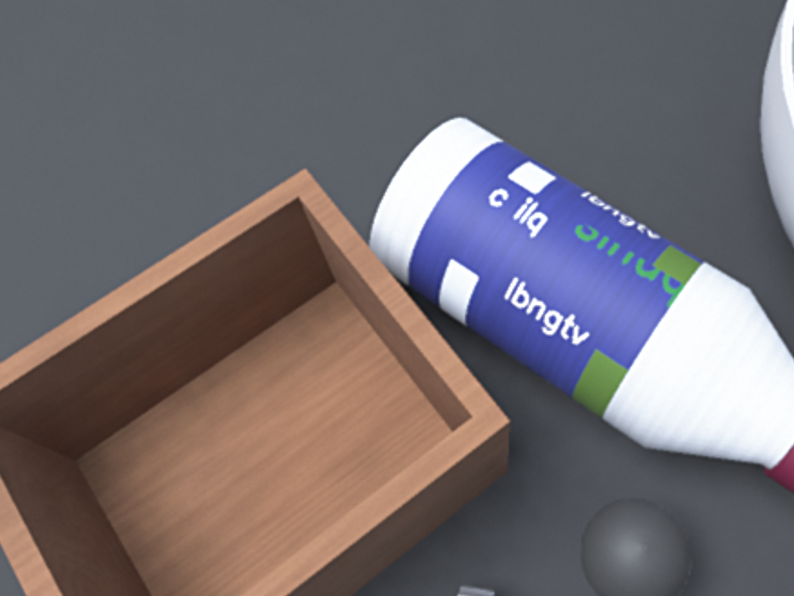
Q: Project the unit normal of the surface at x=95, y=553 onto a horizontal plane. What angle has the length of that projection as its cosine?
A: 0 deg
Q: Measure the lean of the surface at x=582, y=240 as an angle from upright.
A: 84 deg
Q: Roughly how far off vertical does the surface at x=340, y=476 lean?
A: 90 deg
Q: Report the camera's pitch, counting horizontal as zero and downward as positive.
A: 66 deg
